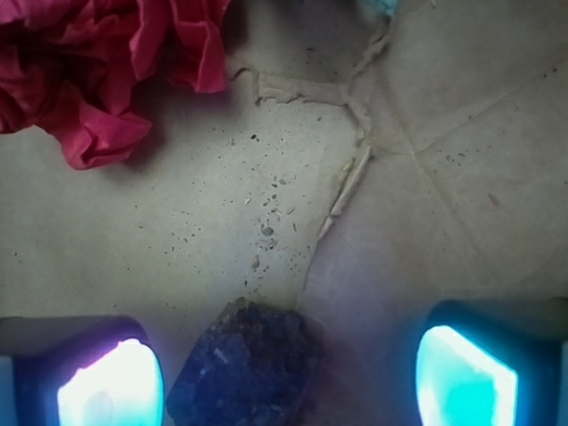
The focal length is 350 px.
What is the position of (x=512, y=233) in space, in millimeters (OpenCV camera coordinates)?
(58, 5, 87)

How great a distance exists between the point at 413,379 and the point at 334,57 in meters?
0.087

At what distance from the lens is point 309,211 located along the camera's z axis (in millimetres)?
93

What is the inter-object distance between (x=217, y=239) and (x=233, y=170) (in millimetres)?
20

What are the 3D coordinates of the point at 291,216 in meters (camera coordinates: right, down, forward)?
(0.002, 0.001, 0.094)

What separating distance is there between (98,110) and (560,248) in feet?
0.379

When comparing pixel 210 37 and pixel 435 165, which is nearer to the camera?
pixel 210 37

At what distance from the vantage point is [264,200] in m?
0.095

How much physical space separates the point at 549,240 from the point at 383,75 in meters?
0.059

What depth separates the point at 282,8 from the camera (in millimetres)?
89

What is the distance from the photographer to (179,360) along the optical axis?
9.8cm

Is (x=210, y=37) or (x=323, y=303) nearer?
(x=210, y=37)

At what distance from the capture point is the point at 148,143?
95 mm

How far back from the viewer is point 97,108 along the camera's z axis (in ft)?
0.246

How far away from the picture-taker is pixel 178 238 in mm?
97

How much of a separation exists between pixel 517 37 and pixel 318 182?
0.200ft

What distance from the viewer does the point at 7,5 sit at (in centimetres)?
4.5

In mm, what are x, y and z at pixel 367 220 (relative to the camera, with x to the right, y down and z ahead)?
(22, 2, 91)

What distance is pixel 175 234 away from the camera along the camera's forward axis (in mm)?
97

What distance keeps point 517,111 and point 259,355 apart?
0.086 m

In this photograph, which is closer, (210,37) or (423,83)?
(210,37)
